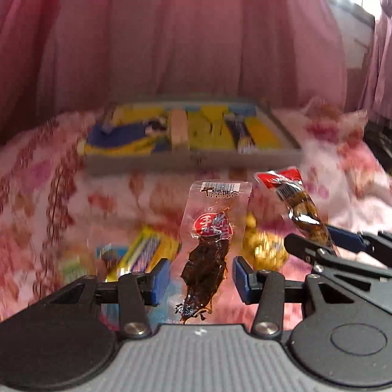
Query: What's the distance between the pink floral bedspread at 18,186 and the surface at 58,217? No need to be exact.
Result: It comes to 116 mm.
Query: What's the distance between the surface at 262,211 and the surface at 376,274? No need to be exact.
Result: It comes to 234 mm.
Query: What's the distance between the surface at 375,155 and the surface at 90,35? No need to be exact.
Result: It comes to 922 mm.
Query: What's the distance between the surface at 320,105 and the surface at 237,30? No need to be exact.
Result: It comes to 303 mm.
Query: What's the depth to the pink floral bedspread at 18,186? No need to be exact.
Result: Maybe 297 mm.
Query: I need to know which is nearer the camera, the surface at 58,217 or the surface at 375,155.
Result: The closer one is the surface at 58,217.
Query: Depth estimate for the surface at 90,35, please. No need to be exact.
Result: 417 mm.
